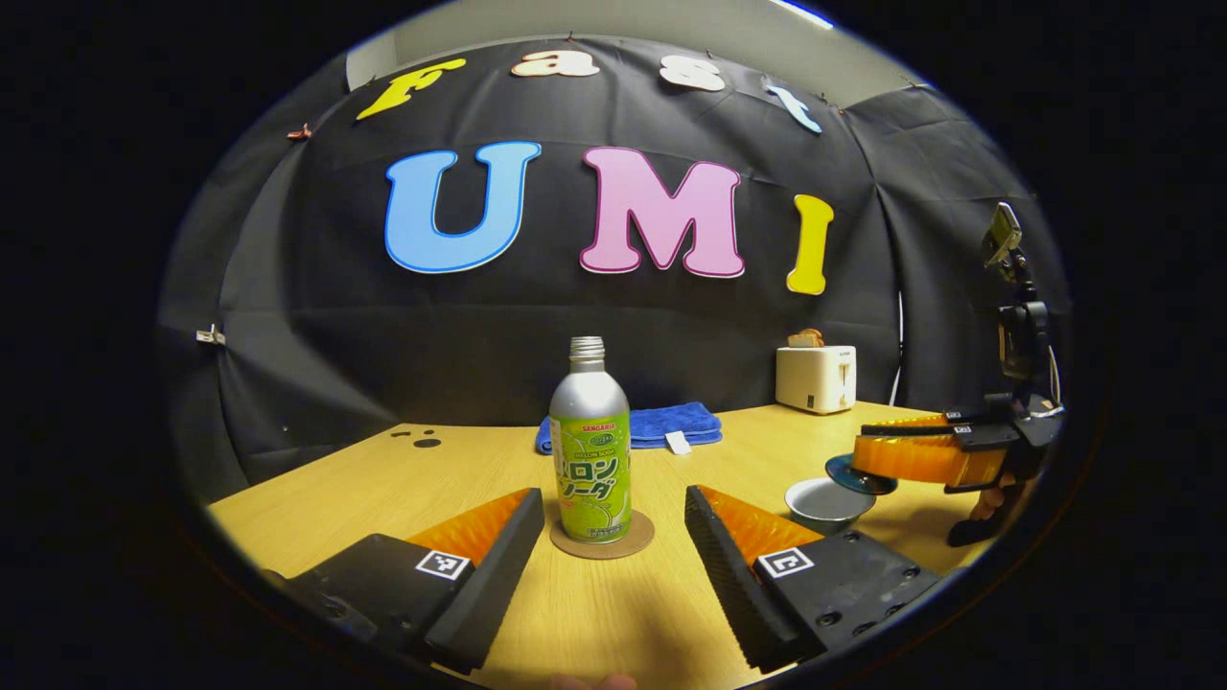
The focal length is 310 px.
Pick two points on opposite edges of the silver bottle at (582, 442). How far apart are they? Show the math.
Actual size ~ 5.8 cm
Opposite edges: (551, 444), (630, 440)
Size in pixels = sqrt((630 - 551)**2 + (444 - 440)**2) = 79 px
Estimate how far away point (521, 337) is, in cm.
54.6
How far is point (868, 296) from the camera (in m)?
0.665
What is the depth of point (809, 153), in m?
0.589
